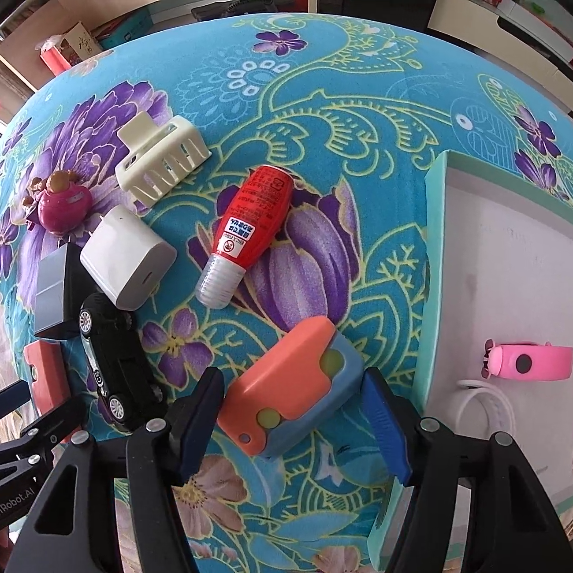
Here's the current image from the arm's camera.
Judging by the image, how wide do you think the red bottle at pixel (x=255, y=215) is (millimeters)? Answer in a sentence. Side to side, the width of the red bottle at pixel (x=255, y=215) is about 25 millimeters.
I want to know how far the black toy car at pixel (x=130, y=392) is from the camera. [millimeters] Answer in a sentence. In this image, the depth of the black toy car at pixel (x=130, y=392) is roughly 107 millimeters.
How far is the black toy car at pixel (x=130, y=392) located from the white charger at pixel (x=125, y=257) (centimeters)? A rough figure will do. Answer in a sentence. Between the black toy car at pixel (x=130, y=392) and the white charger at pixel (x=125, y=257), the distance is 6 centimeters.
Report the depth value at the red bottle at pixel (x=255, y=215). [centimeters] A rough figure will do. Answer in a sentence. The camera sees the red bottle at pixel (x=255, y=215) at a depth of 12 centimeters.
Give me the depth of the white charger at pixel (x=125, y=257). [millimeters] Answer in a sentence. Looking through the camera, the white charger at pixel (x=125, y=257) is about 112 millimeters away.
